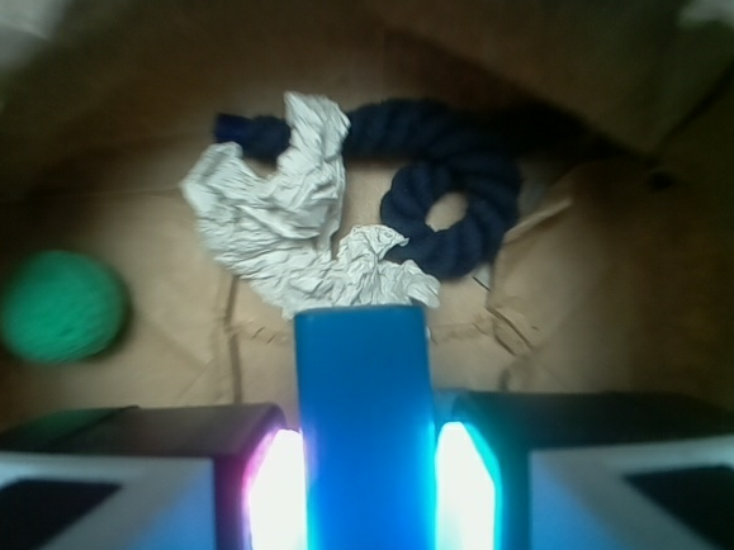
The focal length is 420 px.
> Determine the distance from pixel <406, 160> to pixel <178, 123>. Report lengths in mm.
Looks like 88 mm.
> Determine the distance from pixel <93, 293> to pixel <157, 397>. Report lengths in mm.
Looks like 49 mm.
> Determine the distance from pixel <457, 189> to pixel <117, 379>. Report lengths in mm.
Looks like 155 mm.
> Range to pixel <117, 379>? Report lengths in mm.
Roughly 162 mm.
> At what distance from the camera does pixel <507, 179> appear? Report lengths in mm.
It's 139 mm away.
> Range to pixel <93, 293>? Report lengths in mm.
145 mm from the camera.
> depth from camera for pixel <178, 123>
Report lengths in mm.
Its depth is about 154 mm.
